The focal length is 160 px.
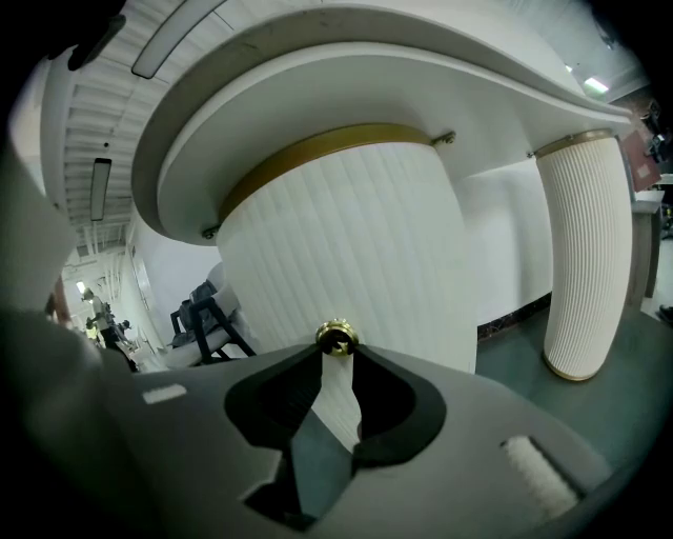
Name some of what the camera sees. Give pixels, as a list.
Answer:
- small gold drawer knob (334, 340)

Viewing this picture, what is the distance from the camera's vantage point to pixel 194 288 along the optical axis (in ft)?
3.167

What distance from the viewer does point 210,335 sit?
0.651 m

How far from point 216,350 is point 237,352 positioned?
1.849ft

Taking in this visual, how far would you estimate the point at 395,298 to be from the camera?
0.322 feet

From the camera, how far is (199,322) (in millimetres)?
483

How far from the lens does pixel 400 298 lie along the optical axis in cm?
9.8

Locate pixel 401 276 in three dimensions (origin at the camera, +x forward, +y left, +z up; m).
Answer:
(0.096, -0.040, -0.007)

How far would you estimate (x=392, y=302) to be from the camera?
0.098 m

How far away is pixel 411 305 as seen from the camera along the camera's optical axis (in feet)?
0.326

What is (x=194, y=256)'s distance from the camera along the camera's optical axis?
89.3cm

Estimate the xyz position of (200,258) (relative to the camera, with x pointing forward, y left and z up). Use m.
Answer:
(0.879, 0.954, 0.051)
